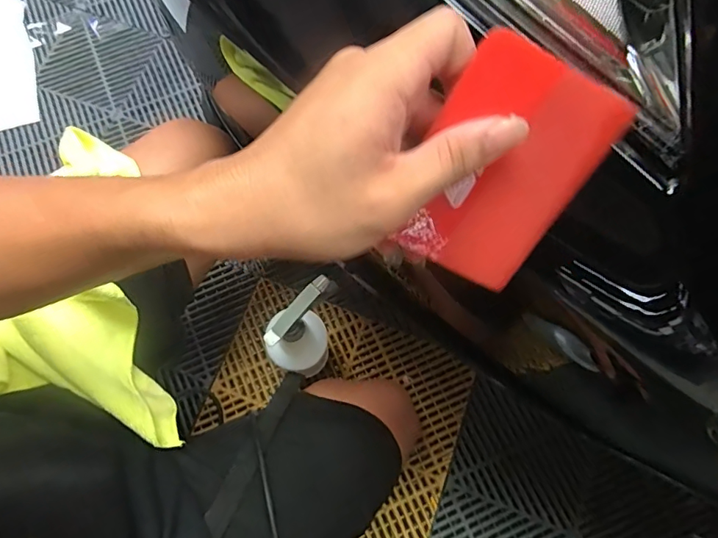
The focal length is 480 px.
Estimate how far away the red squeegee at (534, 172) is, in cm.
22.4
